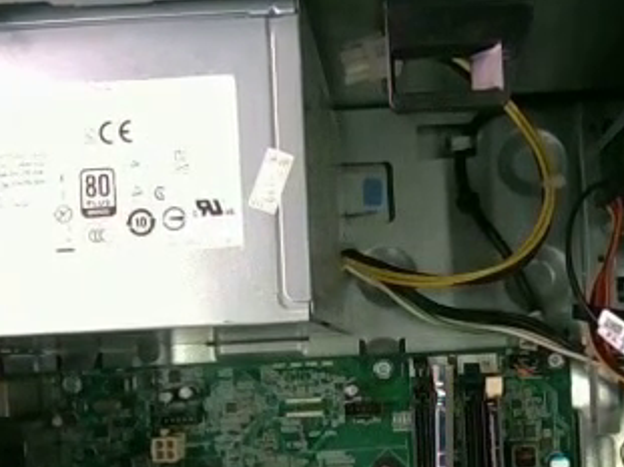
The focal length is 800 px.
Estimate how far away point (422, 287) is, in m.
0.337
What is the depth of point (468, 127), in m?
0.345
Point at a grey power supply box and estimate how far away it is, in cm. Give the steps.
Pixel: (91, 171)
Endpoints: (44, 17), (59, 334)
Apparent span = sqrt((59 - 44)^2 + (334 - 17)^2) = 317 px
Actual span ≈ 7.8 cm
Distance = focal length * actual span / apparent span = 800 * 7.8 / 317 = 19.7 cm
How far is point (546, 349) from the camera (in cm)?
33.3
